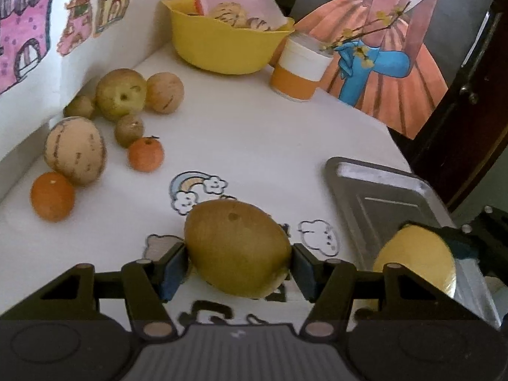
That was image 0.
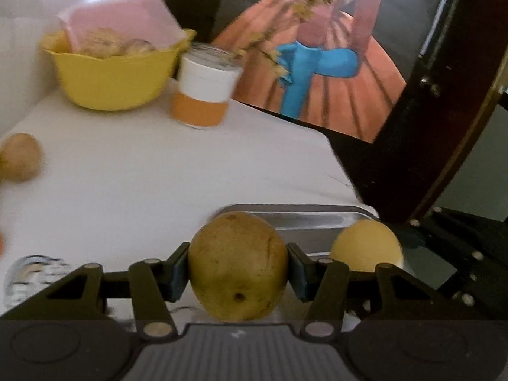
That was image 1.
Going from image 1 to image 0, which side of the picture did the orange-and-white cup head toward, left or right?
Right.
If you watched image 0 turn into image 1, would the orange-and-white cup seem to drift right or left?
Left.
